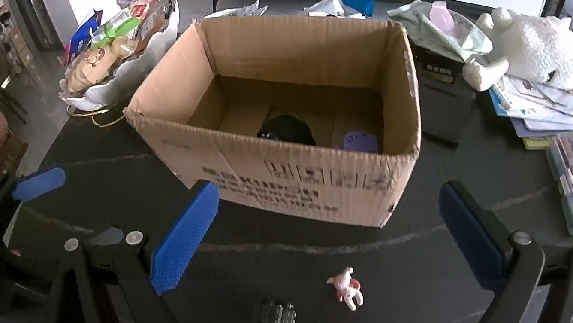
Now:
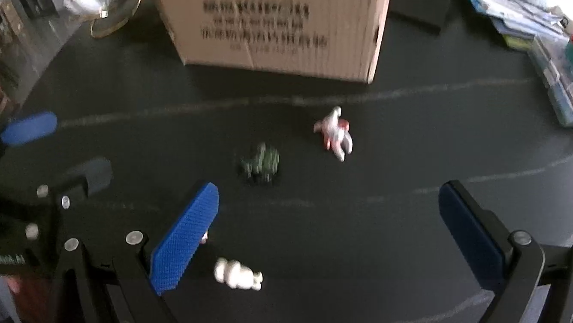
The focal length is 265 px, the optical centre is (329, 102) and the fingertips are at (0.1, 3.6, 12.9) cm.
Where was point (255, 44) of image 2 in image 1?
[263, 200]
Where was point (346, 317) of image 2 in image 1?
out of view
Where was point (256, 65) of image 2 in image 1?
[265, 208]
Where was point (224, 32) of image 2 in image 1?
[228, 187]
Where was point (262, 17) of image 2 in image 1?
[268, 189]
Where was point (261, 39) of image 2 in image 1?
[269, 199]
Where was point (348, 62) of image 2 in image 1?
[360, 218]
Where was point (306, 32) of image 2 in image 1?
[317, 203]
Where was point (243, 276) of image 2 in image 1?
out of view
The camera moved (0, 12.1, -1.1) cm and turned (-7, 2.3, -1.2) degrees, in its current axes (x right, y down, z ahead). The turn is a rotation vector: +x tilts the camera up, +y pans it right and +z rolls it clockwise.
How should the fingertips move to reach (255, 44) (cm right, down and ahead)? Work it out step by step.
In image 1: (263, 200)
Lens distortion: too large to triangulate
Estimated depth ≈ 25.4 cm
Right of the camera ≈ -7.4 cm
Down from the camera ≈ -5.8 cm
From the fingertips = (right, down, depth) − fingertips = (-7.4, -5.8, 25.4) − (0.1, 3.6, 12.9) = (-7.5, -9.4, 12.5) cm
If I closed now, would that point be between the fingertips? no
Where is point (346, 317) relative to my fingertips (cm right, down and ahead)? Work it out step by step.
In image 1: out of view, so can't triangulate
Estimated depth ≈ 14.7 cm
Right of the camera ≈ 1.3 cm
Down from the camera ≈ 15.9 cm
From the fingertips = (right, down, depth) − fingertips = (1.3, 15.9, 14.7) − (0.1, 3.6, 12.9) = (1.2, 12.3, 1.8) cm
If I closed now, would that point be between the fingertips? no
